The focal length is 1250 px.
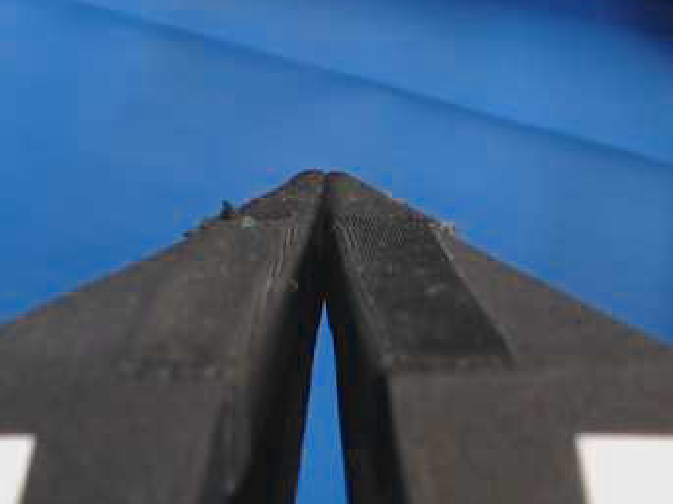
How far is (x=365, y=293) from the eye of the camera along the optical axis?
97 millimetres

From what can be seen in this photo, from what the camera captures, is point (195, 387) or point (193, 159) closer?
point (195, 387)

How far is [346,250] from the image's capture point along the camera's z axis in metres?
0.11

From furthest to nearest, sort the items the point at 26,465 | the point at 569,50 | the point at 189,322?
the point at 569,50 > the point at 189,322 > the point at 26,465

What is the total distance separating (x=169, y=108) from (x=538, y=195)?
0.09 meters

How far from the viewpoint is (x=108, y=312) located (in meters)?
0.09

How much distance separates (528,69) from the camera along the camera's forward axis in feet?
1.06

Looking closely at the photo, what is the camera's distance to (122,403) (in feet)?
0.24

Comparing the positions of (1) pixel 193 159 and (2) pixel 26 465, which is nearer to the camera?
(2) pixel 26 465

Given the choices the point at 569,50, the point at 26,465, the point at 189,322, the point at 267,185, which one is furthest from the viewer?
the point at 569,50

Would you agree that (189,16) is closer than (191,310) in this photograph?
No

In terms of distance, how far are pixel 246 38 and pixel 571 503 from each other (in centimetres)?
26.4

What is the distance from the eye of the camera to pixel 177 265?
0.10 m

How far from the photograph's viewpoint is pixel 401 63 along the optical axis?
12.58 inches

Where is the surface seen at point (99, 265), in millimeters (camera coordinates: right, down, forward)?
(-52, 3, 273)

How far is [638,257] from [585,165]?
0.03 metres

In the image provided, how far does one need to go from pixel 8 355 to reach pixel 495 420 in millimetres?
30

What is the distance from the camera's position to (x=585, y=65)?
32.7 centimetres

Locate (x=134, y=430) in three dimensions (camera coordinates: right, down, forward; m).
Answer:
(-0.011, 0.010, 0.070)

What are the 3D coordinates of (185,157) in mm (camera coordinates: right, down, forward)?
(-36, -22, 293)

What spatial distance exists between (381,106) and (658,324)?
0.278ft

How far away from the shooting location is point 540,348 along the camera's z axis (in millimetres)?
81
